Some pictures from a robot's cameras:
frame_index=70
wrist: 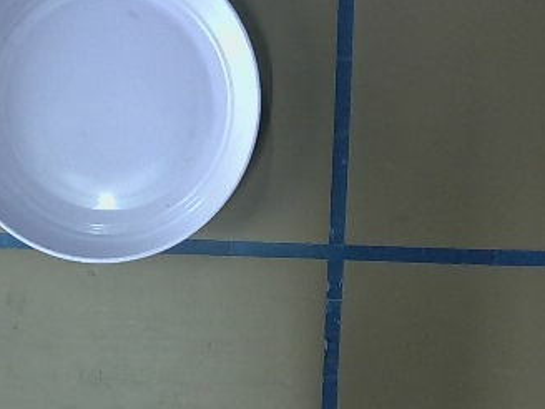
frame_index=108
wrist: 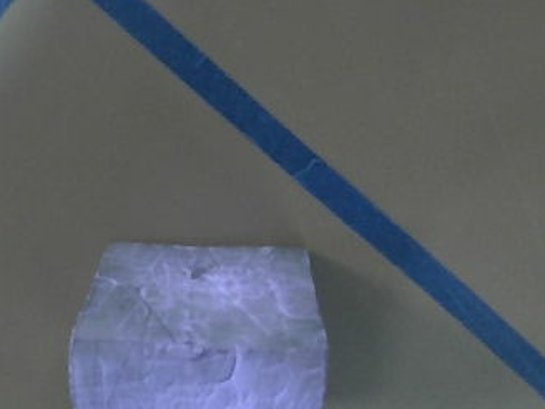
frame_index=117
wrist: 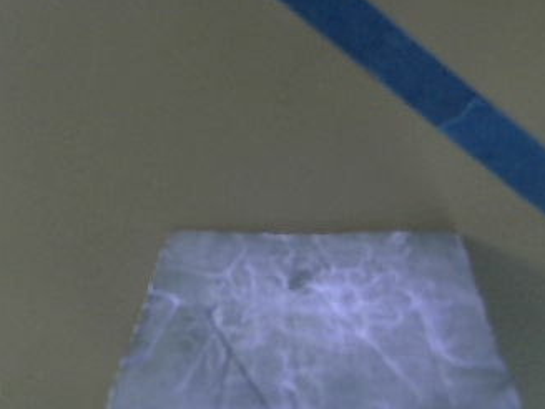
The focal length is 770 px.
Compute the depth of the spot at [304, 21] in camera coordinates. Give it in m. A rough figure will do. Roughly 0.15 meters.
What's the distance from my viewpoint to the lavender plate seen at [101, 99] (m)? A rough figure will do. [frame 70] 0.49 meters or so.
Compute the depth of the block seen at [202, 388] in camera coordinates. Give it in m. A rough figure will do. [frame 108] 0.19 meters.
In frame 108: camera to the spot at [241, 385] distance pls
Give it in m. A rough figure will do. 0.19 meters from the camera.
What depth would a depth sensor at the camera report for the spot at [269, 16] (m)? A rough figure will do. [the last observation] Somewhere near 0.15 meters.
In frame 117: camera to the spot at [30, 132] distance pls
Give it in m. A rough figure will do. About 0.16 meters from the camera.
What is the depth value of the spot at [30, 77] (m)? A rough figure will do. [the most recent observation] Close to 0.15 meters.
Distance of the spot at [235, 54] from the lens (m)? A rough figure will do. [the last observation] About 0.15 meters from the camera.
